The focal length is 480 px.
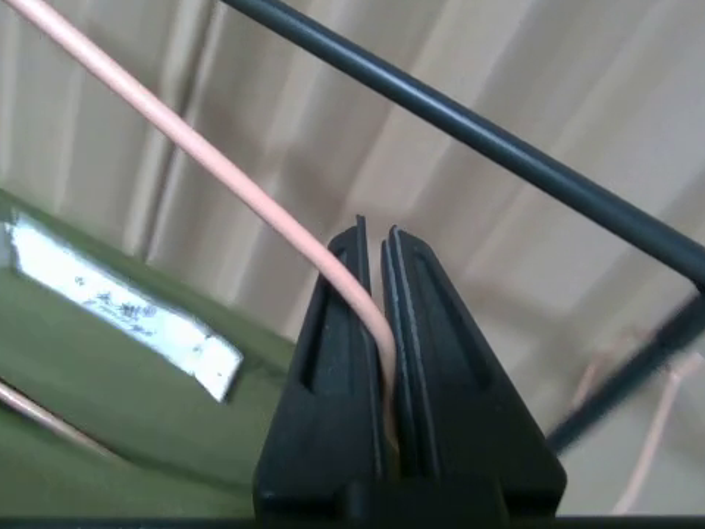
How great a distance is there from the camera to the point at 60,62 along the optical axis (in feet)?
2.10

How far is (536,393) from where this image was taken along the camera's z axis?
2.132 feet

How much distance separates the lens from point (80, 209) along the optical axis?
755 millimetres

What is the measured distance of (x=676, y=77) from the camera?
0.41 metres

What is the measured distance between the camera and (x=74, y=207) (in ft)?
2.49

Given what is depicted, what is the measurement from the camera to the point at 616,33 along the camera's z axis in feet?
1.36

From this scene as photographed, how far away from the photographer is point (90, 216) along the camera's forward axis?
756 mm
